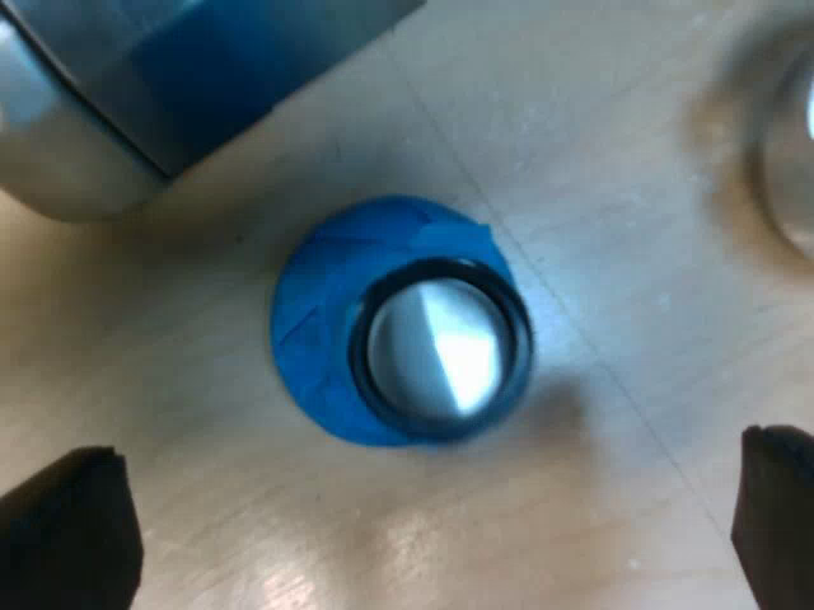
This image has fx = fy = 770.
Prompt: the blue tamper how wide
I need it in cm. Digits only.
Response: 5.0

